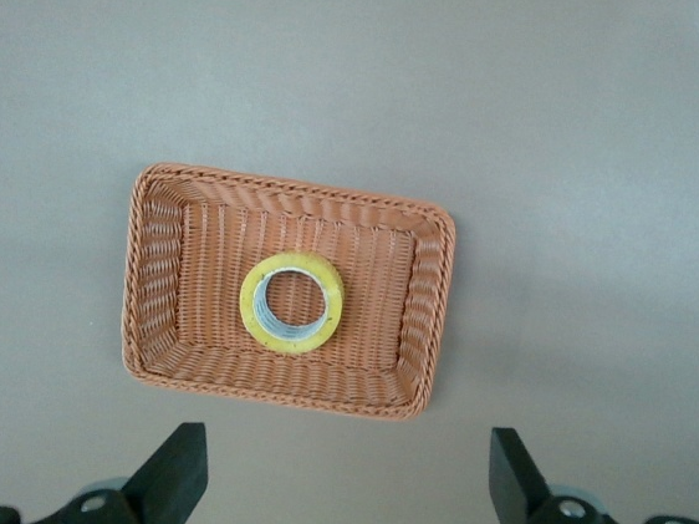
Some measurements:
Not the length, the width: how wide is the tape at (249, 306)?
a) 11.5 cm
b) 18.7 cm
a) 11.5 cm
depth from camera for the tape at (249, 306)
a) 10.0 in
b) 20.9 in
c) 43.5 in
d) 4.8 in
b) 20.9 in
